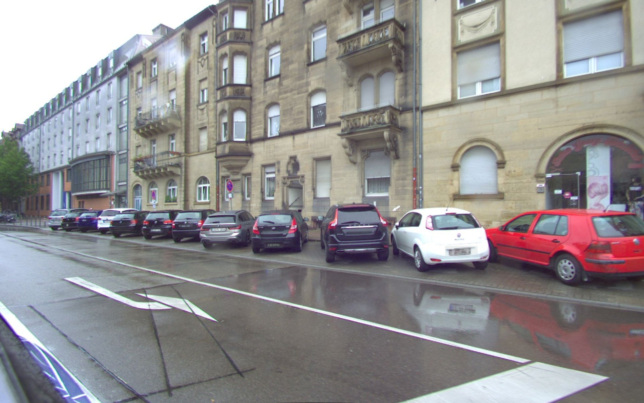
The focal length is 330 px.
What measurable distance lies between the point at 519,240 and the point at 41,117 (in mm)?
73831

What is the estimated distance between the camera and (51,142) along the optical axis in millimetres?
52275

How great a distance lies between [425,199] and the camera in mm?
14161

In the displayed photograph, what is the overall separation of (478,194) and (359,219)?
6292 mm

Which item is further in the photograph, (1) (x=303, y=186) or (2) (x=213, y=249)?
(1) (x=303, y=186)

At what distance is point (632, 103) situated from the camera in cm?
1015

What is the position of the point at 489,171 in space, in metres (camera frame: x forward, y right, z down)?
(12.83, 6.61, -1.07)

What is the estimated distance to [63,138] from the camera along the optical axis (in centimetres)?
4821

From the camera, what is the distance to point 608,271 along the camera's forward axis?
6055mm

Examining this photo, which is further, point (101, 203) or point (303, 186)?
point (101, 203)

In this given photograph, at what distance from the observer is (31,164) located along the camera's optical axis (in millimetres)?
51760

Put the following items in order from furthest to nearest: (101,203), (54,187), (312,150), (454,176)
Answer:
(54,187) → (101,203) → (312,150) → (454,176)

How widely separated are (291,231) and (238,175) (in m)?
11.9

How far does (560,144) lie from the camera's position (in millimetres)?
11298

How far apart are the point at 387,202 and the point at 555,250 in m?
8.65

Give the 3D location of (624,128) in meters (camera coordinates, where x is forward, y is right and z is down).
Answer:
(10.25, 9.42, -2.15)

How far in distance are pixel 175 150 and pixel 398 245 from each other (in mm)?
22390

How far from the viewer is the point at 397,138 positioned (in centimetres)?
1485

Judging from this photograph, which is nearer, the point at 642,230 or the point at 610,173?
the point at 642,230

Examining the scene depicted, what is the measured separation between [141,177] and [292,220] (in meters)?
23.8

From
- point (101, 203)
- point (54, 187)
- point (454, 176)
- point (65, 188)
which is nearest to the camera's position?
point (454, 176)

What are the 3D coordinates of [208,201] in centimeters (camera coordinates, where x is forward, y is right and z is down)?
(2489, -806, 10)

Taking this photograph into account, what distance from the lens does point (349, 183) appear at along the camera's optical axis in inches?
656
